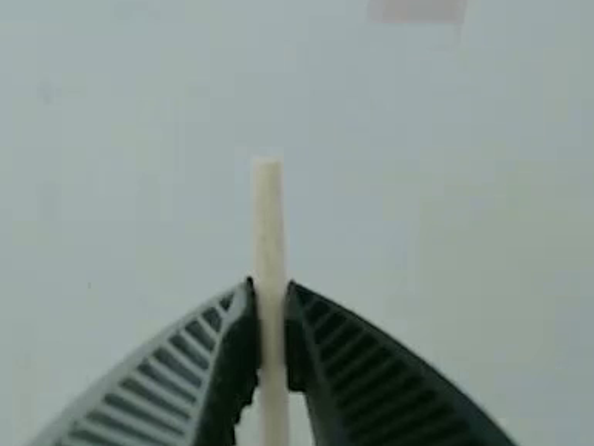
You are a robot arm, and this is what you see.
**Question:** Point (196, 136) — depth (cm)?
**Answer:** Its depth is about 37 cm.

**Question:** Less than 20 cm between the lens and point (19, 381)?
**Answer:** No.

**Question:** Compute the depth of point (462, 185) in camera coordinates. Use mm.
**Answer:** It's roughly 408 mm from the lens.

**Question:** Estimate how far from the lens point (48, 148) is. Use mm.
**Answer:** Around 363 mm.

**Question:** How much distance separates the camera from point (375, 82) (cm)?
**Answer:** 37 cm.

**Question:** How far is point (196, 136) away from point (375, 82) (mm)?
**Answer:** 101 mm or so.

